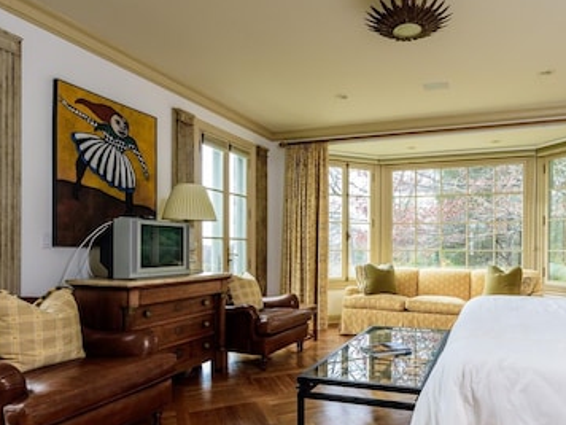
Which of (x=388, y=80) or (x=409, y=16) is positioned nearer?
(x=409, y=16)

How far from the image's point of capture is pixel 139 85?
147 inches

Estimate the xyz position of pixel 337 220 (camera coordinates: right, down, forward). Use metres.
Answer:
(0.80, 0.12, 5.84)

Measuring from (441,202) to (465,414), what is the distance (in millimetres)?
4775

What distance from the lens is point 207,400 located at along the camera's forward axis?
2.98 m

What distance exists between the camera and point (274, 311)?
412 centimetres

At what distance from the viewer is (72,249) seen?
317 centimetres

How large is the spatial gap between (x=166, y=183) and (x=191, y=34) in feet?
4.26

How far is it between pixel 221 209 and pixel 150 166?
1100 millimetres

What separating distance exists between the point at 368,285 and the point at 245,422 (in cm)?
287

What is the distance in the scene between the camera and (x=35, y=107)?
3.01 metres

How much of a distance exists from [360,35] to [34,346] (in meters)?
2.60

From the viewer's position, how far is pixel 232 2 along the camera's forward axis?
2673mm

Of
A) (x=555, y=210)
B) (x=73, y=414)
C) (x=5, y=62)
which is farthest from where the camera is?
(x=555, y=210)

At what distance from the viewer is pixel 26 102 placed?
2.95 metres

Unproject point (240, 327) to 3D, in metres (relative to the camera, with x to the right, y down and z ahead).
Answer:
(-0.33, 1.01, 3.75)

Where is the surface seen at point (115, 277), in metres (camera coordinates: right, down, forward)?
(-1.06, 0.45, 3.03)

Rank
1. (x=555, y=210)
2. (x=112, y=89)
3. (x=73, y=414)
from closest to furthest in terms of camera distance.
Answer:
(x=73, y=414) → (x=112, y=89) → (x=555, y=210)

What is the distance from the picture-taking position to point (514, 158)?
518 centimetres

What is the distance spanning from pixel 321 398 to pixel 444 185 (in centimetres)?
454

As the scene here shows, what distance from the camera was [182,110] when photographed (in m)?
4.11

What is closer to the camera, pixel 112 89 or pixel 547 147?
pixel 112 89
